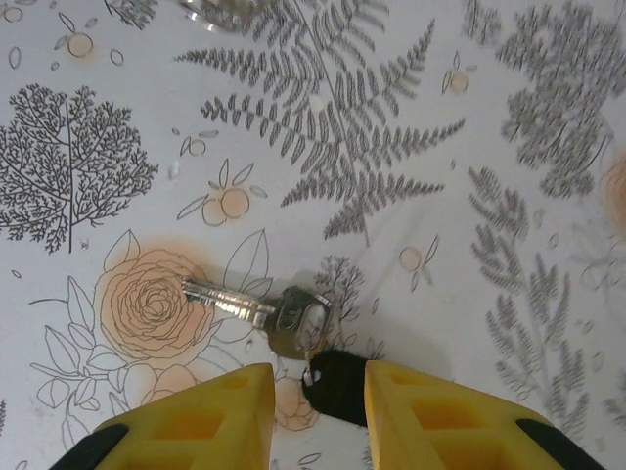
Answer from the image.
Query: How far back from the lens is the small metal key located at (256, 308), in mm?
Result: around 133 mm
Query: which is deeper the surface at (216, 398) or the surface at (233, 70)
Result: the surface at (233, 70)
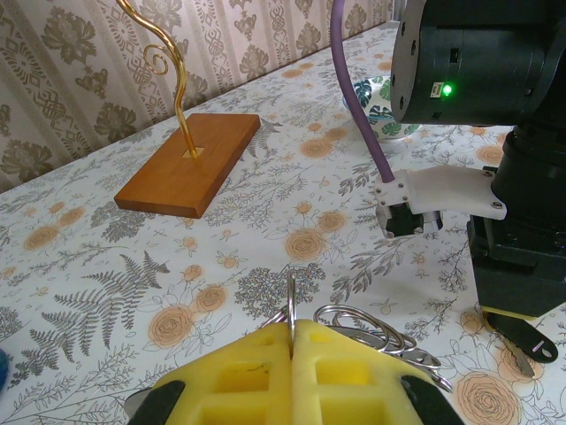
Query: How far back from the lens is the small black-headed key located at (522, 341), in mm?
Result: around 248 mm
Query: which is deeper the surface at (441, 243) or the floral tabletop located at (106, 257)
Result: the floral tabletop located at (106, 257)
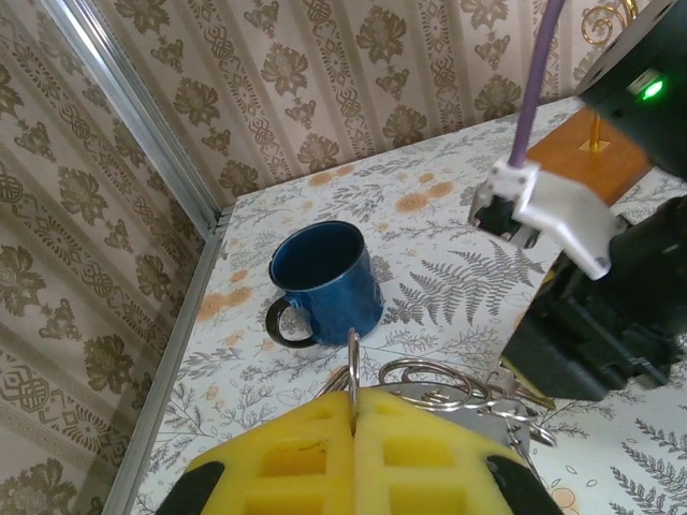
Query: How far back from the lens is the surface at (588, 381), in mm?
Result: around 222 mm
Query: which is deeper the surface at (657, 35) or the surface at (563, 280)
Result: the surface at (563, 280)
